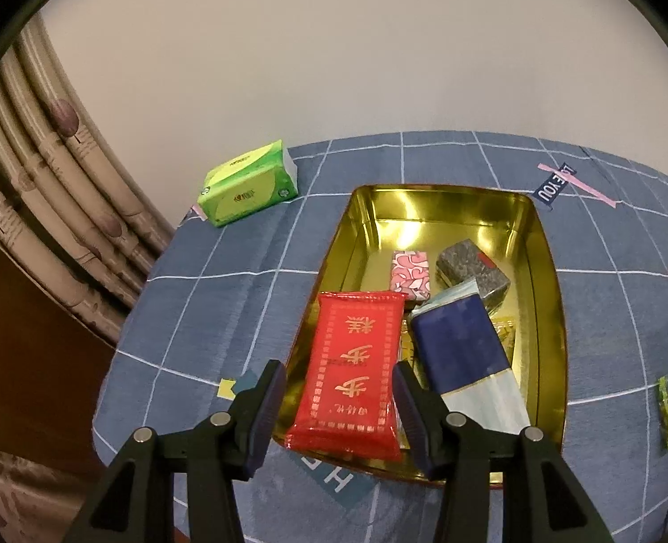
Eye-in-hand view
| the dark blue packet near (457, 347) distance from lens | 155 millimetres |
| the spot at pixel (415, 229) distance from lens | 271 millimetres |
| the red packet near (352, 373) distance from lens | 144 millimetres |
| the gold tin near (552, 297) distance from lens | 150 millimetres |
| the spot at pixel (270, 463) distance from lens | 165 millimetres |
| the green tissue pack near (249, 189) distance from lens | 342 millimetres |
